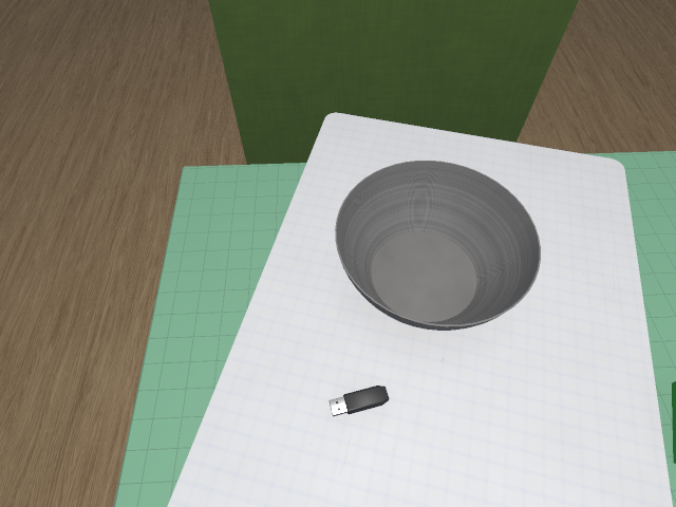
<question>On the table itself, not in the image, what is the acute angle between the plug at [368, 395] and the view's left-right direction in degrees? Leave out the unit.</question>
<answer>15</answer>
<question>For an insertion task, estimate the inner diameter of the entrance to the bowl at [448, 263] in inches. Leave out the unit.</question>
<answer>6.4</answer>
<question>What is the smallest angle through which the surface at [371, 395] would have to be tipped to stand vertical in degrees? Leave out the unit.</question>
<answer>90</answer>
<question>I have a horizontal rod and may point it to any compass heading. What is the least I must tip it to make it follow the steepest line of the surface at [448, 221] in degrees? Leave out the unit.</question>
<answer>57</answer>
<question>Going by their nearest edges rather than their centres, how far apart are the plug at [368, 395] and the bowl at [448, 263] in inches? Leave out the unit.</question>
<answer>2.1</answer>
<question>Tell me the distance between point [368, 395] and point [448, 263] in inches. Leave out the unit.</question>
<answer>5.9</answer>
